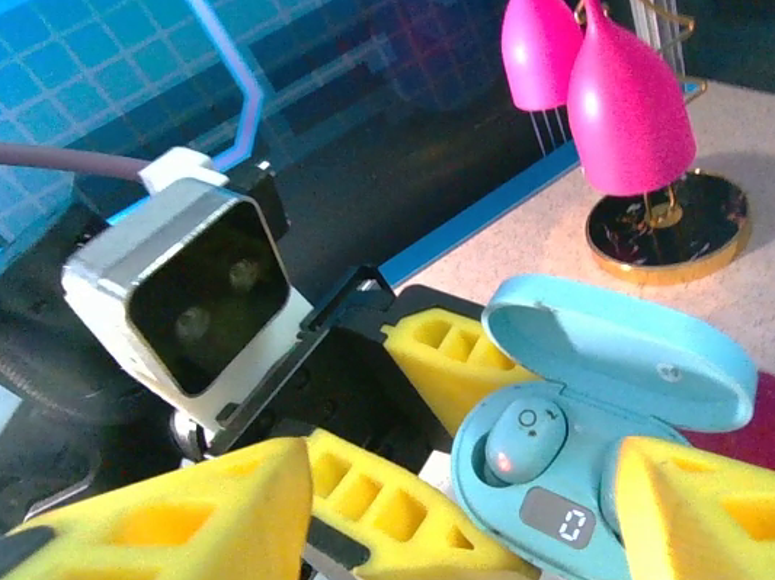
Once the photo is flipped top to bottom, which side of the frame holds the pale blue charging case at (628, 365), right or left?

right

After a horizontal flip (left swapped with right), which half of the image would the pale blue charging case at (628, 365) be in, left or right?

left

